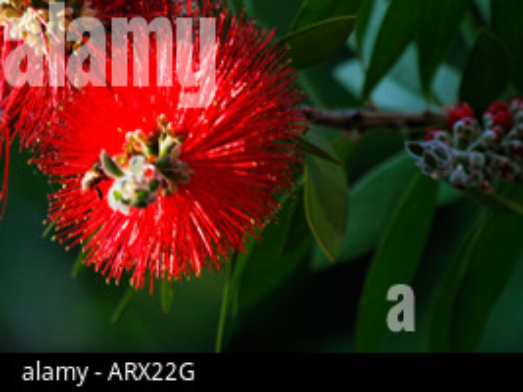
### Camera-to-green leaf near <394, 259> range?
Measured from the camera, the green leaf near <394, 259> is 32.9 centimetres away.

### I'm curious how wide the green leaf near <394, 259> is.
The width across the green leaf near <394, 259> works out to 1.1 centimetres.

